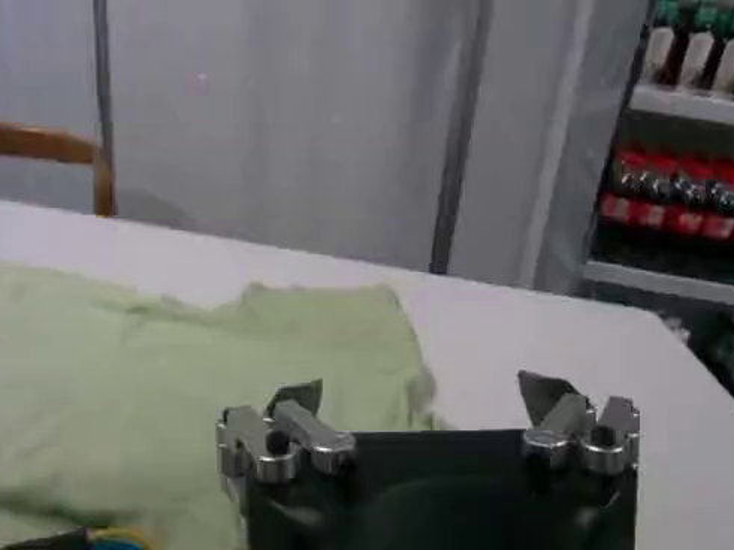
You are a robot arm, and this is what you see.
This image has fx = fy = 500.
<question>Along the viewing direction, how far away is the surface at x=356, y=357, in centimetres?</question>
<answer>44 cm</answer>
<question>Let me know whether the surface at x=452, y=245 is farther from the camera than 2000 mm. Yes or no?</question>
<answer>no</answer>
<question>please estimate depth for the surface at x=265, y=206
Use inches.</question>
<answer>71 in</answer>
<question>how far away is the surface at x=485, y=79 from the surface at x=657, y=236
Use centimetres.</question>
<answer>77 cm</answer>
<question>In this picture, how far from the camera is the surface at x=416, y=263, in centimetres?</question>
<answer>176 cm</answer>
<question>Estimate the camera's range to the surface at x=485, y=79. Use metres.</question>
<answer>1.52 m</answer>
